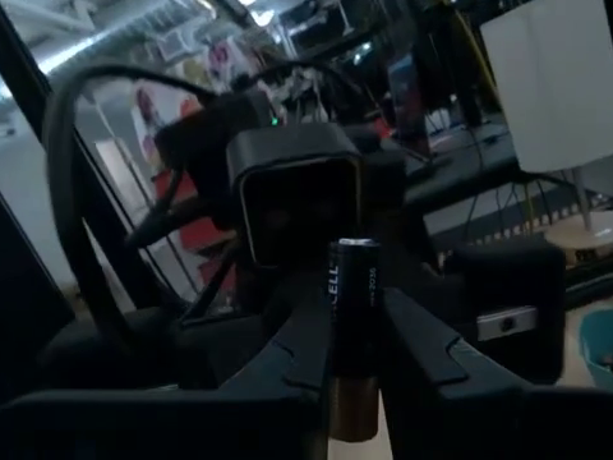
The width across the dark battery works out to 1.0 cm.
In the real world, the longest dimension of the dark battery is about 3.1 cm.
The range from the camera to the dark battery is 9.4 cm.
